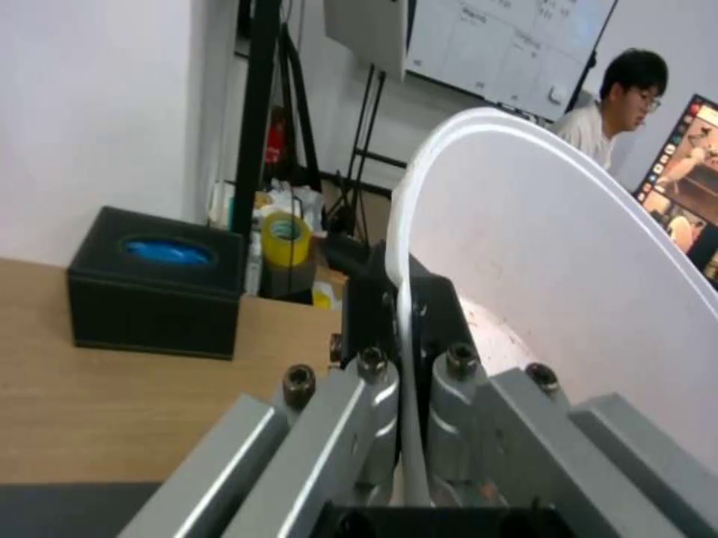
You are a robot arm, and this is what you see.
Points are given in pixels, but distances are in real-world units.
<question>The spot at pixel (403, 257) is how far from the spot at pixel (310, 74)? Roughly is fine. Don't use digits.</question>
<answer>two hundred sixty-five centimetres</answer>
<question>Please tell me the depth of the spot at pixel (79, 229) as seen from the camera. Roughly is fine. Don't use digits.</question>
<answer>fifty-three centimetres</answer>
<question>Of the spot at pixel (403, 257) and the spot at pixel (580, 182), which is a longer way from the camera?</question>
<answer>the spot at pixel (580, 182)</answer>
